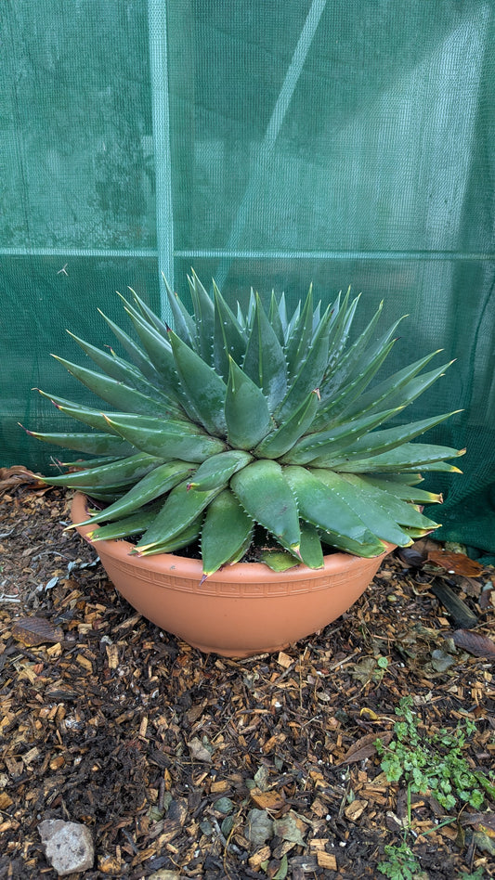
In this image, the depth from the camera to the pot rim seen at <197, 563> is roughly 83.4 cm.
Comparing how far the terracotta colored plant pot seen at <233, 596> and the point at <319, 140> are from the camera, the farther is the point at <319, 140>.
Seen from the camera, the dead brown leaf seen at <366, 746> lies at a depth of 90.6 cm.
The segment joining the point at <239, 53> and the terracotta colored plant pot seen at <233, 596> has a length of 102.4 cm.
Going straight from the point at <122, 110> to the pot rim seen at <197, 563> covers 96.1 cm.
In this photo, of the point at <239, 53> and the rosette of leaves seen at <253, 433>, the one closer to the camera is the rosette of leaves seen at <253, 433>.
